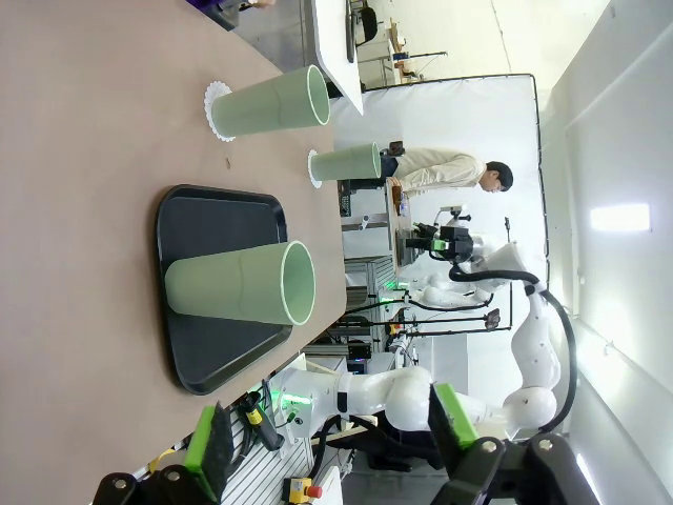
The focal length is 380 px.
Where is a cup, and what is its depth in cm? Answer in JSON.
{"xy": [265, 283], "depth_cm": 35.3}
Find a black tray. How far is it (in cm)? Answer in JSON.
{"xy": [202, 221], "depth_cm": 49.4}
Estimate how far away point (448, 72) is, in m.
3.479
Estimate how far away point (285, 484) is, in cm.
89.5
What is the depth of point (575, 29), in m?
2.843
